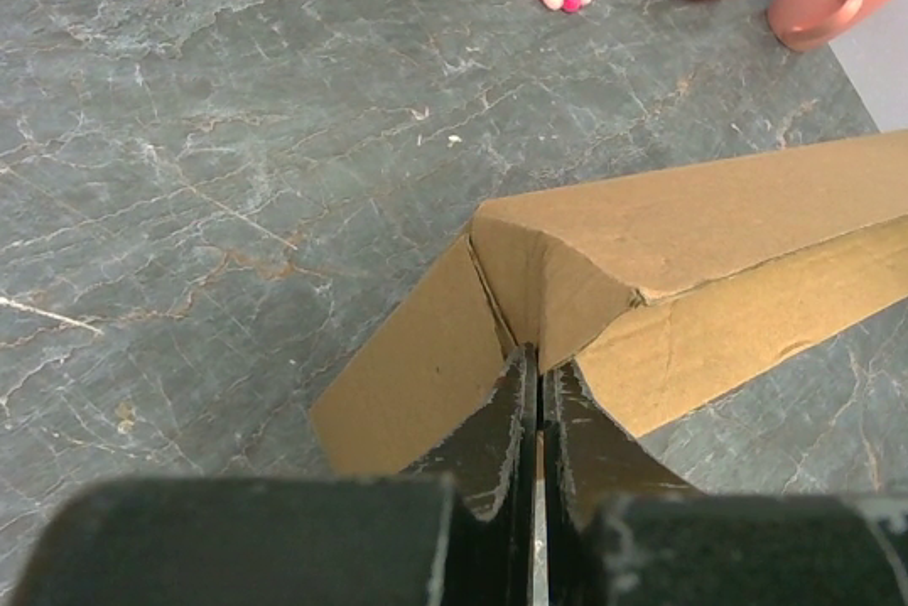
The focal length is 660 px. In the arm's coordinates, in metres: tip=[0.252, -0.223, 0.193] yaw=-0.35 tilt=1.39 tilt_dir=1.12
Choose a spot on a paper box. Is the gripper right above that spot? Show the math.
Paper box: pixel (681, 279)
Going straight down, the gripper lands at: (542, 363)
Offset right in the image ≈ 0.011 m
Offset up in the image ≈ 0.007 m
Image right, in the arm's axes = (cos(yaw), sin(yaw)) = (cos(-0.35), sin(-0.35)) = (0.939, -0.343)
Image up, in the arm's axes = (-sin(yaw), cos(yaw)) = (0.343, 0.939)
Move = offset right · image right + offset up · image up = 0.011 · (0.939, -0.343) + 0.007 · (0.343, 0.939) = (0.013, 0.003) m
New position = tip + move = (0.252, -0.223) + (0.013, 0.003) = (0.265, -0.220) m
Distance to move = √(0.013² + 0.003²) = 0.013 m
Lined up (within 0.02 m)? 0.013 < 0.02, so yes
